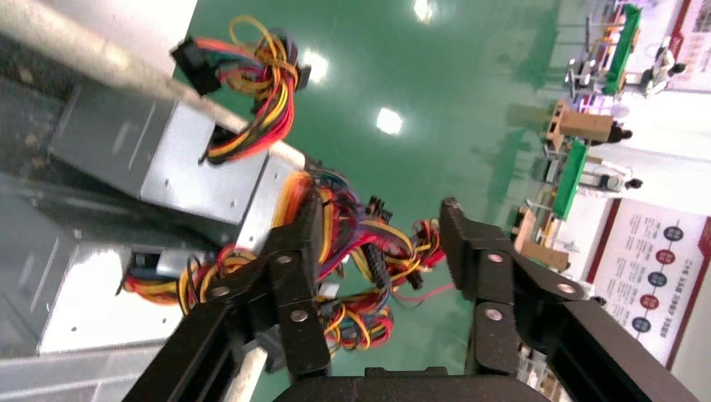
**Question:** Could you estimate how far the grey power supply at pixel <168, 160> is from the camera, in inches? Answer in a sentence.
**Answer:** The grey power supply at pixel <168, 160> has a depth from the camera of 8.9 inches.

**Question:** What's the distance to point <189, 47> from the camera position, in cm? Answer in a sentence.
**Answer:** Seen from the camera, point <189, 47> lies at a depth of 25.8 centimeters.

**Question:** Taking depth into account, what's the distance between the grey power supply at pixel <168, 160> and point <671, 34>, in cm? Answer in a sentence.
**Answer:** Taking depth into account, the grey power supply at pixel <168, 160> and point <671, 34> are 700.2 centimeters apart.

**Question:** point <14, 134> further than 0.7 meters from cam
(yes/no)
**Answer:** No

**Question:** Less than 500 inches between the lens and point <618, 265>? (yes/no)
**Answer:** Yes

